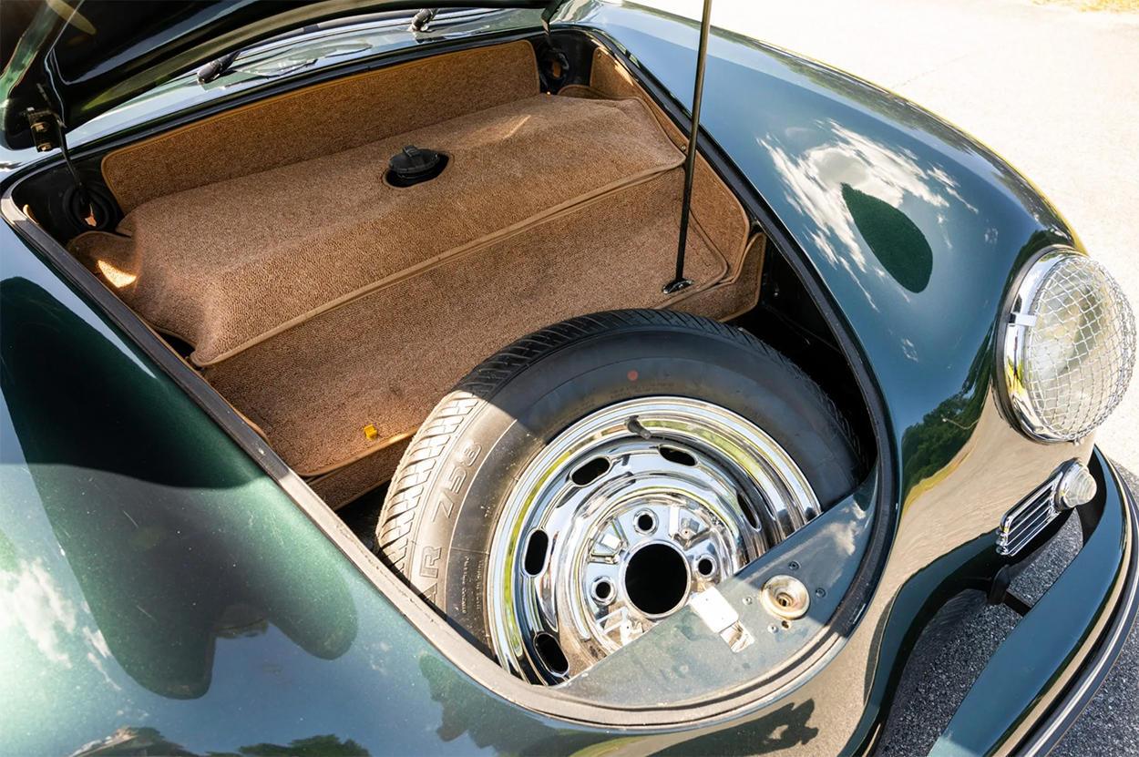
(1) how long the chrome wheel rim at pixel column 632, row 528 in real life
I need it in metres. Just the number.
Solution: 0.406
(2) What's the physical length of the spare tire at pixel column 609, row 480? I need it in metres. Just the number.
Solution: 0.552
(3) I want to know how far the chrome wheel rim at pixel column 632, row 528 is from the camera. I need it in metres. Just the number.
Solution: 1.124
